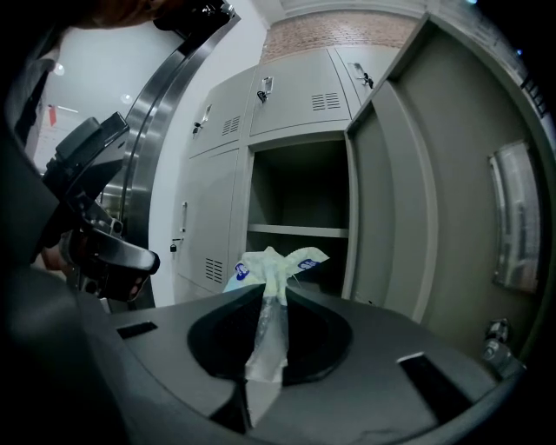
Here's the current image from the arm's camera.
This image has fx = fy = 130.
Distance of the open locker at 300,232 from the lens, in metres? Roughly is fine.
0.31
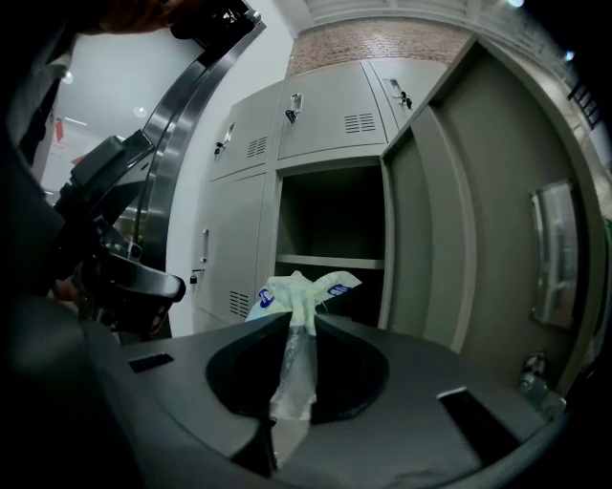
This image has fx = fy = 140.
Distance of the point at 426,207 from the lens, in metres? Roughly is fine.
0.15
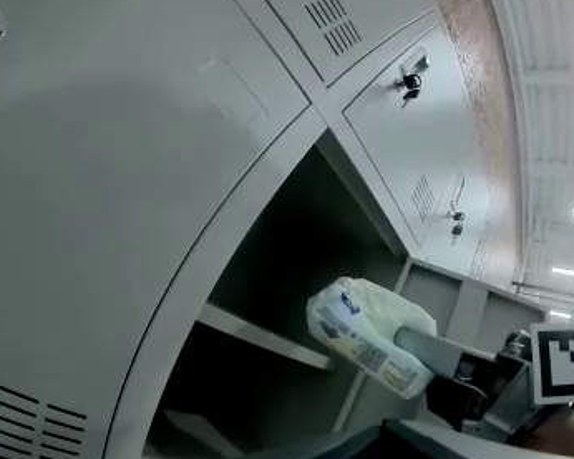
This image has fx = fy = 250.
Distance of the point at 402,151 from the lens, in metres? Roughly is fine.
0.36
